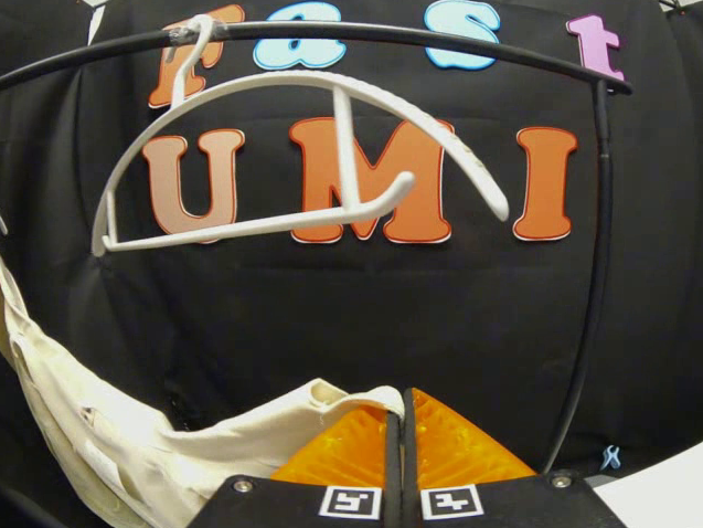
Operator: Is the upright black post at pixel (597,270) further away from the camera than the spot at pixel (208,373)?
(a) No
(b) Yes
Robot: (a)
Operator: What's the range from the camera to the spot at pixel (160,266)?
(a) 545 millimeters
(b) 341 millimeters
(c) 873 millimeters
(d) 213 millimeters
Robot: (c)
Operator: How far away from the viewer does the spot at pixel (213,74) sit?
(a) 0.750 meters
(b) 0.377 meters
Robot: (a)
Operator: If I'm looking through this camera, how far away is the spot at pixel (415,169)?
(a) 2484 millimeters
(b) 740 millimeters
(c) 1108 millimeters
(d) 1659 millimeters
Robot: (b)
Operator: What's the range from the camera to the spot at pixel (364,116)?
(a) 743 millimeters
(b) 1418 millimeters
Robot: (a)
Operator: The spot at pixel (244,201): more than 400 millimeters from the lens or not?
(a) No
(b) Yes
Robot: (b)
